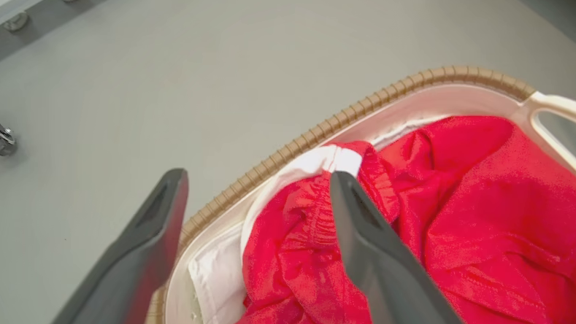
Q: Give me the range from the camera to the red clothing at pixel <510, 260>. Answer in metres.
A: 0.257m
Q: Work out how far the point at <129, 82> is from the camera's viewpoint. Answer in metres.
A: 0.456m
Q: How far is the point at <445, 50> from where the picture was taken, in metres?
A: 0.453m
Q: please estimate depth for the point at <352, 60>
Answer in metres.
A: 0.453m
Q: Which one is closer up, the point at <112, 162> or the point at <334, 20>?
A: the point at <112, 162>
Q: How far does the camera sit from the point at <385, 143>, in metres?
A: 0.286m
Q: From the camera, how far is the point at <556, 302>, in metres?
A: 0.244m
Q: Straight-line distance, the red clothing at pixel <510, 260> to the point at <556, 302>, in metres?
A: 0.038m
